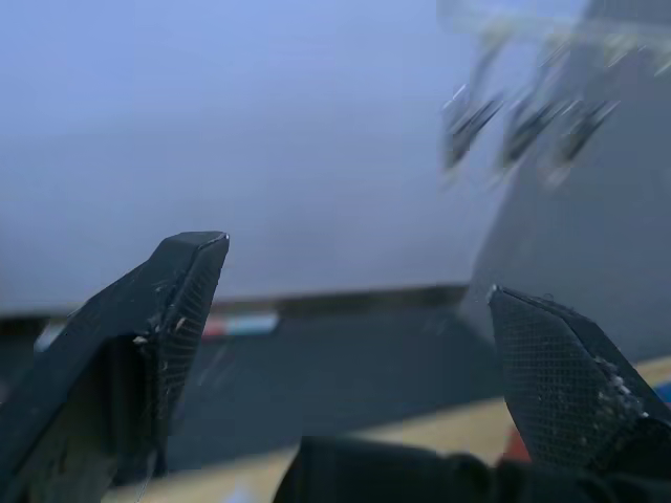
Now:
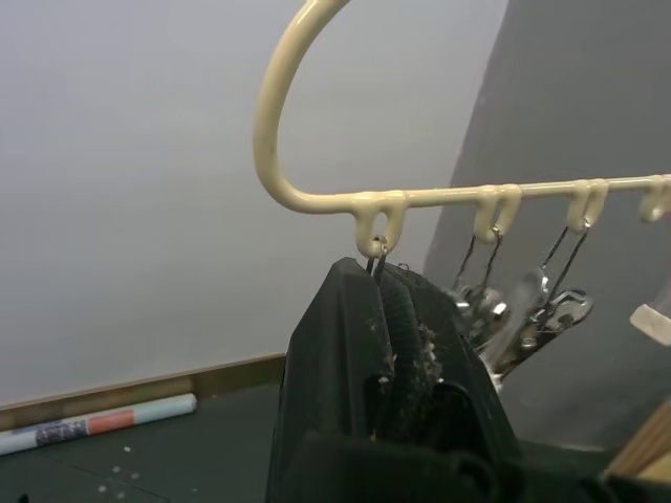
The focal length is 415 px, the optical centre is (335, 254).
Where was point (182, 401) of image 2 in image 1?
[265, 322]
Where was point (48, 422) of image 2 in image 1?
hidden
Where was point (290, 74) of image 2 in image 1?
moved
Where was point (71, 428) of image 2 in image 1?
hidden
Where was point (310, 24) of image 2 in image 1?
moved
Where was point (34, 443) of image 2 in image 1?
hidden
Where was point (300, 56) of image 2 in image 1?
moved
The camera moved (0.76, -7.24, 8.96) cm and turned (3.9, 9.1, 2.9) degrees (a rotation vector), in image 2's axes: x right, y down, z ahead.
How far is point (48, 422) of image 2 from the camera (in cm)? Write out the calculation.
Same point in image 1: hidden, so can't triangulate
Depth by eye ≈ 84.0 cm
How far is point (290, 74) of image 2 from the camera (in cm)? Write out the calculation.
Same point in image 1: it moved, so can't triangulate
Depth by eye ≈ 8.5 cm
